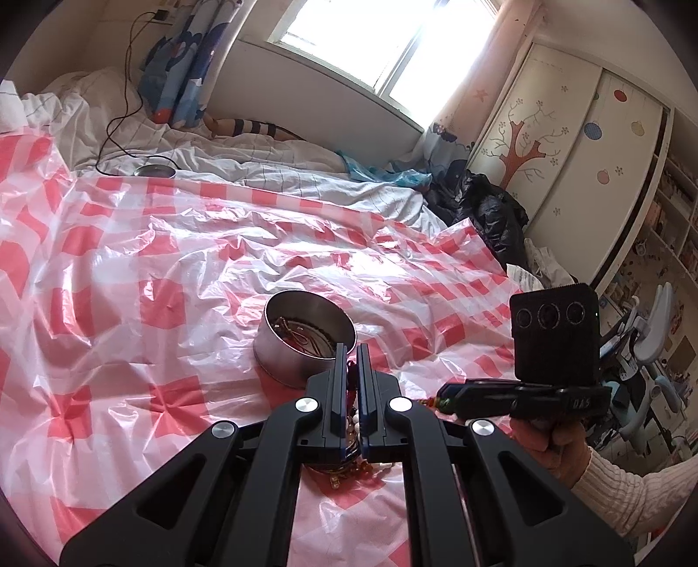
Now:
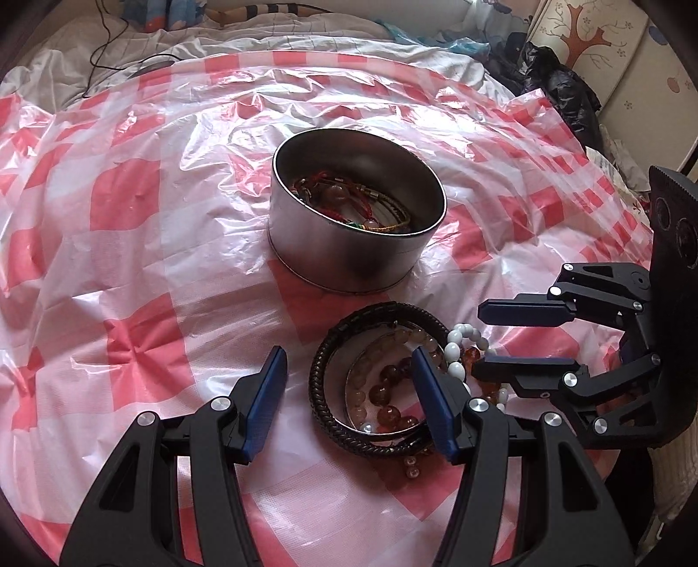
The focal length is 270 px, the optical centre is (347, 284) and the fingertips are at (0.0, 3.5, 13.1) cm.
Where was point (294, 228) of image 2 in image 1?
[272, 351]
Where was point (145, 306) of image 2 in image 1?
[179, 380]
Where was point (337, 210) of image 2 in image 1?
[294, 341]
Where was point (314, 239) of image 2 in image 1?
[282, 358]
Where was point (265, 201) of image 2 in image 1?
[249, 330]
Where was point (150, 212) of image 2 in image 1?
[180, 322]
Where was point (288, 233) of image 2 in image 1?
[268, 353]
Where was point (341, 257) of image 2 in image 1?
[296, 369]
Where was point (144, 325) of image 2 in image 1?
[177, 391]
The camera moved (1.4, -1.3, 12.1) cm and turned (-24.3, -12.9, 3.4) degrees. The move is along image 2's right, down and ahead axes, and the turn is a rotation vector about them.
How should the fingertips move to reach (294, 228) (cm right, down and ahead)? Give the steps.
In image 1: (272, 351)
Lens distortion: too large to triangulate
Estimated depth ≈ 12.4 cm
Right of the camera = (x - centre x) · depth / focal length = (294 - 347) · 12.4 / 270 = -2.4 cm
Down from the camera = (y - centre y) · depth / focal length = (228 - 284) · 12.4 / 270 = -2.6 cm
From the fingertips = (right, down, depth) - fingertips = (-2.4, -2.6, 12.4) - (0.0, 3.5, 13.1) = (-2.4, -6.1, -0.7) cm
Is that point where the fingertips would close? no
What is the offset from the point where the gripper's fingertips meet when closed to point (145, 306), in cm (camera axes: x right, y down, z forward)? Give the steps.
In image 1: (179, 380)
Lens distortion: large, but it has little effect on this depth
With the camera's turn undone = (179, 380) rotated by (24.3, 12.9, -3.4) degrees = (263, 265)
Shift in x = 263 - 145 = 118 px
Pixels from centre = 263 - 347 = -84 px
Depth = (focal length · move right - pixels from centre · move ahead) / shift = (270 · 1.4 - (-84) · 12.1) / 118 = (378 - (-1016.4)) / 118 = 1394.4 / 118 = 11.8 cm
Right of the camera ≈ -11.1 cm
Down from the camera ≈ 1.2 cm
From the fingertips = (right, down, depth) - fingertips = (-11.1, 1.2, 11.8) - (0.0, 3.5, 13.1) = (-11.1, -2.3, -1.3) cm
Is that point where the fingertips would close? no
